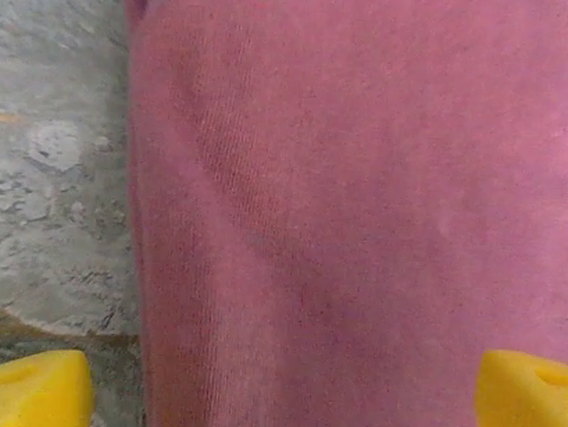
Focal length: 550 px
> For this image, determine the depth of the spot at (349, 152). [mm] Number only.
117
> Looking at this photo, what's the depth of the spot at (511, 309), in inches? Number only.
5.2
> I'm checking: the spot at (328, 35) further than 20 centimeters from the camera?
nope
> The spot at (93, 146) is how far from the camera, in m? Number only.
0.111
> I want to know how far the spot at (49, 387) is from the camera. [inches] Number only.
3.1
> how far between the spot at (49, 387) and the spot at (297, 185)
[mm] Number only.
57
